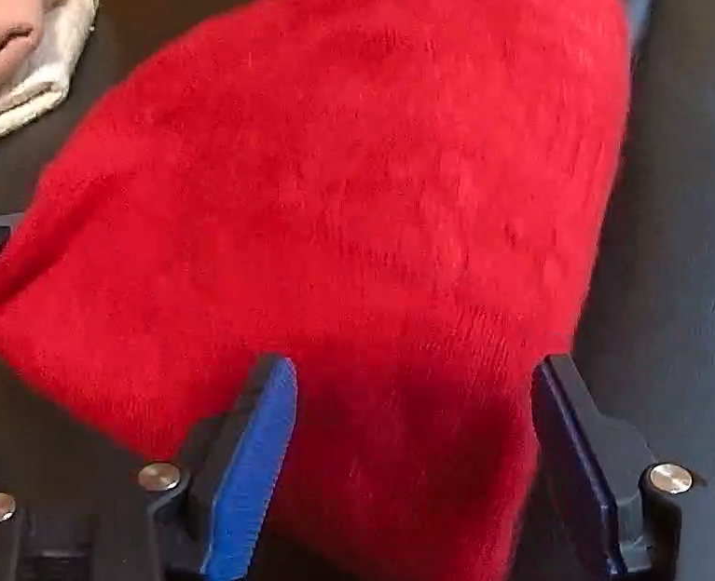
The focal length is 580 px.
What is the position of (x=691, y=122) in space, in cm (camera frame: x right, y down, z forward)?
(15.9, -7.6, 23.1)

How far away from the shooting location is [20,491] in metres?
0.23

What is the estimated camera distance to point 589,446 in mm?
86

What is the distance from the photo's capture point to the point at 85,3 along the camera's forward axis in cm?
57.6

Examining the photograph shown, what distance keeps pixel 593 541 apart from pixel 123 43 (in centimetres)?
60.0

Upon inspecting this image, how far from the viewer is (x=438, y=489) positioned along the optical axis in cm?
13.3

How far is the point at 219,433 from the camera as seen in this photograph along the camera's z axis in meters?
0.10

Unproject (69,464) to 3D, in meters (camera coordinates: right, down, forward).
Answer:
(-0.134, 0.084, 0.235)

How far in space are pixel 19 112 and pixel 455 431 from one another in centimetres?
51.3

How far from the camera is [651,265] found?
0.19m

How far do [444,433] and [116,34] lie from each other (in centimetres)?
59.0

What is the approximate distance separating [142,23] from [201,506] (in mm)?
599

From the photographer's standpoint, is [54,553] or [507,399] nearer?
[54,553]

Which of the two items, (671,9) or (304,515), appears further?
(671,9)

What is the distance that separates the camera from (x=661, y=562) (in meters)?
0.07

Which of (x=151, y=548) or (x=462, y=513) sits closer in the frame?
(x=151, y=548)

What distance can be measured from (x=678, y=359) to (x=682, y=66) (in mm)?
186

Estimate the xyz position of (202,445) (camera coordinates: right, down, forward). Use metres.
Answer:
(-0.026, 0.027, 0.092)

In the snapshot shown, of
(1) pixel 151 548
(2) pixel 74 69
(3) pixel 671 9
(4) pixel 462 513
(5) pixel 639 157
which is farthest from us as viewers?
(2) pixel 74 69

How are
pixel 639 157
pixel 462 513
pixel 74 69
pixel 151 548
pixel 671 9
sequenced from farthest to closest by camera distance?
pixel 74 69, pixel 671 9, pixel 639 157, pixel 462 513, pixel 151 548

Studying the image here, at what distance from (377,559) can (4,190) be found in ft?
1.41

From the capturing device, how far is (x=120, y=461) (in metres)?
0.23

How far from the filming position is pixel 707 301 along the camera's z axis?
0.583 feet
